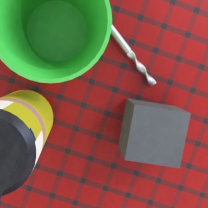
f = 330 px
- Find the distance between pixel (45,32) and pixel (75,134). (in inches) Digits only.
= 4
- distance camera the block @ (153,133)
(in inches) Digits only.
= 11
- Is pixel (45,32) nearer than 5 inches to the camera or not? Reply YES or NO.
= NO
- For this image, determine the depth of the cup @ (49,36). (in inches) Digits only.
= 12
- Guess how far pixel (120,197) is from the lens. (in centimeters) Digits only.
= 33
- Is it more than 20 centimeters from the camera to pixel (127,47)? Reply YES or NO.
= YES
